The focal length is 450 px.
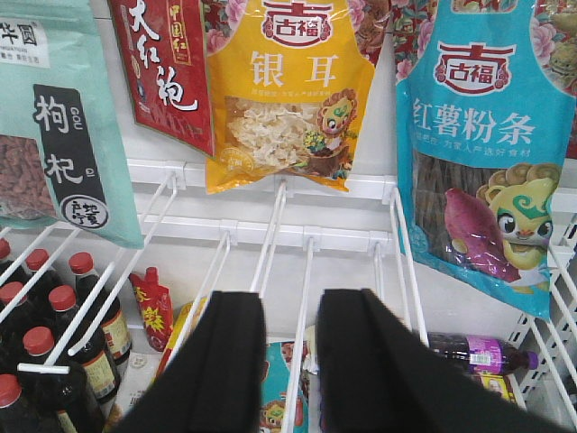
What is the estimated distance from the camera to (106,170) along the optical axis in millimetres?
282

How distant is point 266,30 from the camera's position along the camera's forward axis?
1.373ft

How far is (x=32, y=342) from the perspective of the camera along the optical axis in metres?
0.537

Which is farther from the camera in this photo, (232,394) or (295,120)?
(295,120)

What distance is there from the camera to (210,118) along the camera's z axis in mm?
468

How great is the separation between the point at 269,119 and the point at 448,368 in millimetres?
416

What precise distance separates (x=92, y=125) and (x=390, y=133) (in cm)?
37.3

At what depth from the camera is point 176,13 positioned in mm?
418

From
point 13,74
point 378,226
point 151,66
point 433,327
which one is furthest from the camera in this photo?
point 433,327

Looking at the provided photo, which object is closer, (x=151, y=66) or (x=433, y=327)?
(x=151, y=66)

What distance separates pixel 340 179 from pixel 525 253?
21.5 cm

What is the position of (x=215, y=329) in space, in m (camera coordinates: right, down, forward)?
(-0.015, 0.028, 0.098)

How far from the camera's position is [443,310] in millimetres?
735

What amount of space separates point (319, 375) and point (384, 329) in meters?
0.019

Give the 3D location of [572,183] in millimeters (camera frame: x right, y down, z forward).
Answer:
(352, -25, 549)

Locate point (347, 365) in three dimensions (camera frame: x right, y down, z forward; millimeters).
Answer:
(12, 32, 87)

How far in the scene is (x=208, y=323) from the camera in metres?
0.101

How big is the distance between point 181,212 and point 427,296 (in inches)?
16.09

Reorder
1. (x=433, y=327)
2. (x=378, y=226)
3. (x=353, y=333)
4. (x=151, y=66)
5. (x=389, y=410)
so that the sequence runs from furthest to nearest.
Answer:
(x=433, y=327)
(x=378, y=226)
(x=151, y=66)
(x=353, y=333)
(x=389, y=410)

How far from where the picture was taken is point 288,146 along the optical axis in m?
0.497

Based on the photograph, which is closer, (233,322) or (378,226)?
(233,322)

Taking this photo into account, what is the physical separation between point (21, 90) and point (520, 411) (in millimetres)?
287

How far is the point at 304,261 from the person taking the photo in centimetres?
69.6
